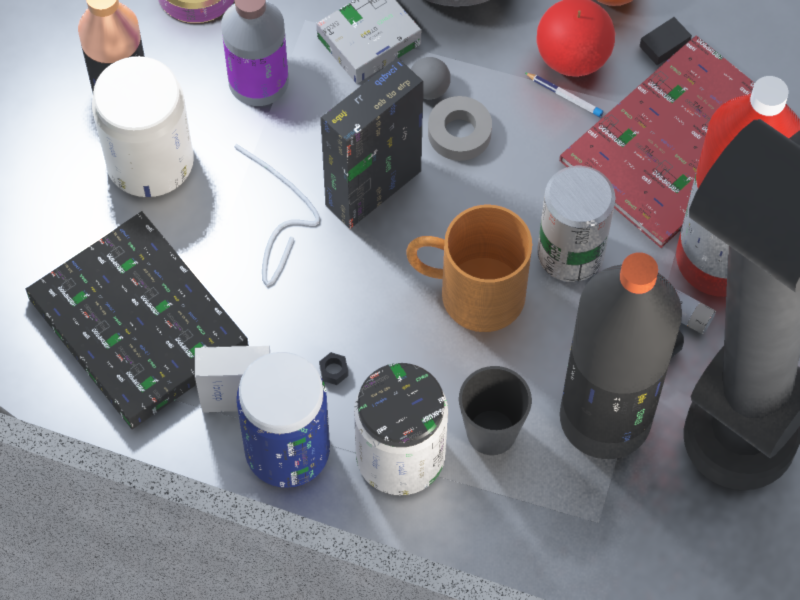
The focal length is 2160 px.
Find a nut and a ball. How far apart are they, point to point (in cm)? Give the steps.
Nut: at (333, 360), depth ≈ 206.7 cm
Ball: at (432, 76), depth ≈ 216.7 cm
Difference in the image plane ≈ 29.8 cm
Depth difference = 216.7 − 206.7 = 10.0 cm
Total distance = √(difference in the image plane² + depth difference²) = √(29.8² + 10.0²) = 31.4 cm
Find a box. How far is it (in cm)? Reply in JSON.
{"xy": [223, 374], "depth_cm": 197.6}
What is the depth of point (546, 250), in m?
2.078
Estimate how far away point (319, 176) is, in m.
2.163
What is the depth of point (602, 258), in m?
2.099
